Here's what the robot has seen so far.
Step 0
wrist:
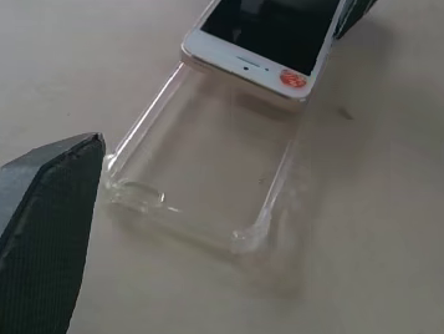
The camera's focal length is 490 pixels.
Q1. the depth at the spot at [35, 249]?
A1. Approx. 7.0cm.

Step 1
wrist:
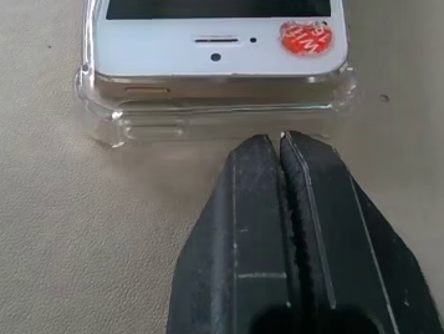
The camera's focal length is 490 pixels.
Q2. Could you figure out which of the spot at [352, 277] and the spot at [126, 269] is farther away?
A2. The spot at [126, 269].

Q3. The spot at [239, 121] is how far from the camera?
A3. Approx. 10.7cm.

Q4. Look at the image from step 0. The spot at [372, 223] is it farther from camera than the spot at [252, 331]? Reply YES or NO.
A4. YES.

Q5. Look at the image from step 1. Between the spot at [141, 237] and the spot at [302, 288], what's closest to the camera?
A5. The spot at [302, 288].

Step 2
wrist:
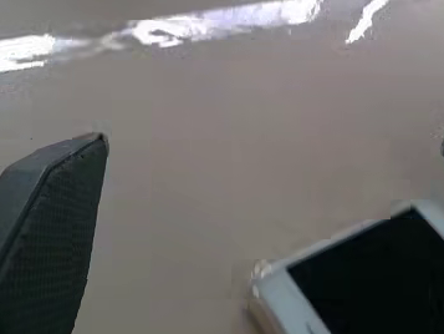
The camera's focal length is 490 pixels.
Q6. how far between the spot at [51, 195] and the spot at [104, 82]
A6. Approx. 15.0cm.

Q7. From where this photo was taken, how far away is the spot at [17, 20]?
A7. Approx. 22.1cm.

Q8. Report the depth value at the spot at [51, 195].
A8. Approx. 7.4cm.

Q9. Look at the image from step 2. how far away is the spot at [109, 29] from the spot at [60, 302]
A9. Approx. 19.1cm.

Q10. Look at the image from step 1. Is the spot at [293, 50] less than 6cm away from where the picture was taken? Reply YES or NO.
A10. NO.

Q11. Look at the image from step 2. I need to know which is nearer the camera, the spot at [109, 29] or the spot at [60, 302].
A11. The spot at [60, 302].

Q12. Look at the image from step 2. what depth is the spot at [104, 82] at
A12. Approx. 21.5cm.

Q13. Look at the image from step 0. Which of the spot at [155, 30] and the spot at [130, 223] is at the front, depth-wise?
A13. The spot at [130, 223].

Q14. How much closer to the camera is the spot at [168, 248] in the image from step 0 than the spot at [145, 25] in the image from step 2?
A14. 10.6cm.

